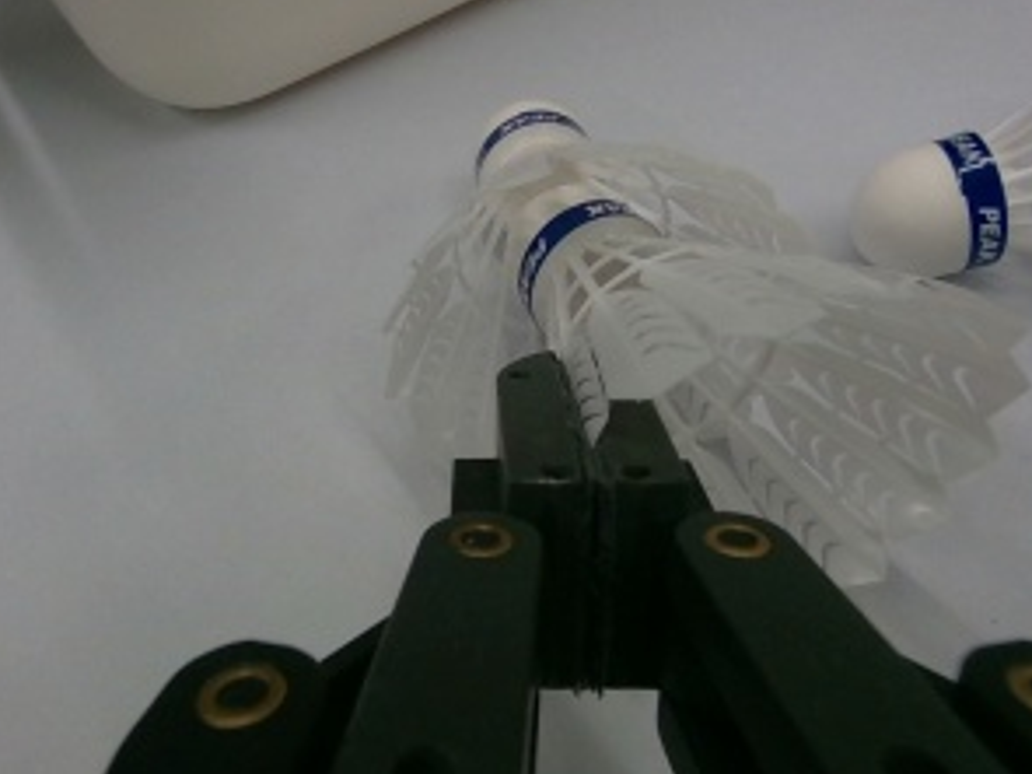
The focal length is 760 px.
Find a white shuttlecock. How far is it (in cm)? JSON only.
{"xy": [823, 369], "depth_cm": 9.8}
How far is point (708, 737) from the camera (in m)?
0.07
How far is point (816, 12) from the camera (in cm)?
20.8
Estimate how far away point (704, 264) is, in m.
0.10
